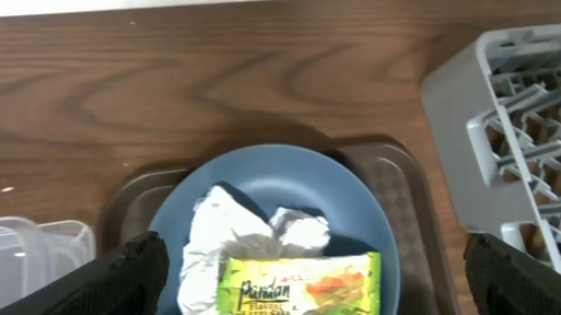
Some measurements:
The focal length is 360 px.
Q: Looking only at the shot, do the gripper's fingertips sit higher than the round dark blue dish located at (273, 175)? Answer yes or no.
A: No.
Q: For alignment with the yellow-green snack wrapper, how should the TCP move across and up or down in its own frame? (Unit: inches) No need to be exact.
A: I'd say 1 inch to the left and 7 inches down.
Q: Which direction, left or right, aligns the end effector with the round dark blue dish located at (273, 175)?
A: Left, as far as I can tell.
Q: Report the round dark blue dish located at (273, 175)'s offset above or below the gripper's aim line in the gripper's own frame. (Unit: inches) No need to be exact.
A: The up/down offset of the round dark blue dish located at (273, 175) from the tool axis, in gripper coordinates, is 4 inches down.
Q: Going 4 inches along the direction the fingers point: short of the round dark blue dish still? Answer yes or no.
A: Yes.
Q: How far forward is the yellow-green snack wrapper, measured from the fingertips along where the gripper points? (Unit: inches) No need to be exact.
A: 5 inches.
